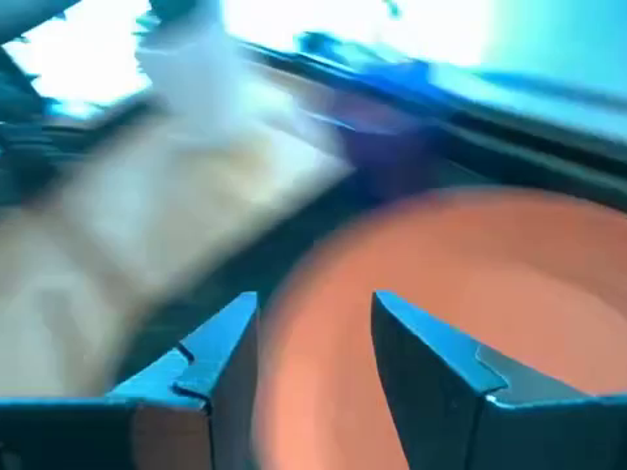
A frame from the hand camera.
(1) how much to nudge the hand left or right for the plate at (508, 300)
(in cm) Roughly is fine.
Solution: Right: 13 cm
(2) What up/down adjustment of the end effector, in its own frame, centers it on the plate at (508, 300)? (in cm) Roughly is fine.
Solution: Down: 7 cm
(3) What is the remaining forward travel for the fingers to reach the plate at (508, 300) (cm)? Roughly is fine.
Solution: 13 cm
